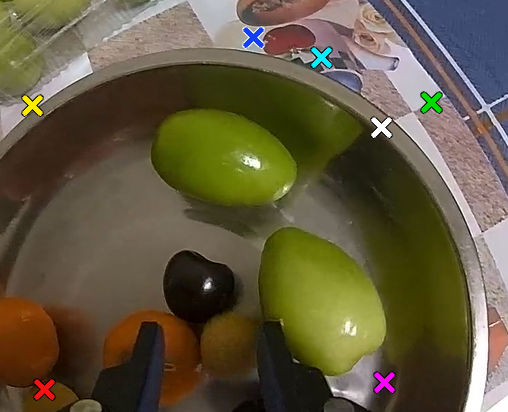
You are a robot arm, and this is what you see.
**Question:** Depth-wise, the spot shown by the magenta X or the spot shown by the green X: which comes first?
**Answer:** spot shown by the magenta X

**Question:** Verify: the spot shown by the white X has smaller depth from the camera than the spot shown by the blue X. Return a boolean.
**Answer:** true

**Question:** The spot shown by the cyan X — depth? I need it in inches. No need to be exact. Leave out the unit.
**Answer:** 7

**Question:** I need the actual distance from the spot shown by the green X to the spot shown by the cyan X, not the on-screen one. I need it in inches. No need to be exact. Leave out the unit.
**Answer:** 2

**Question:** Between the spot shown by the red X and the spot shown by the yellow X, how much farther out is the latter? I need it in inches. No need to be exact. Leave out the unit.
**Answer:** 3

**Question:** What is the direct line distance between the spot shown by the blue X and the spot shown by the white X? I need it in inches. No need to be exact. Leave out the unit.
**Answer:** 4

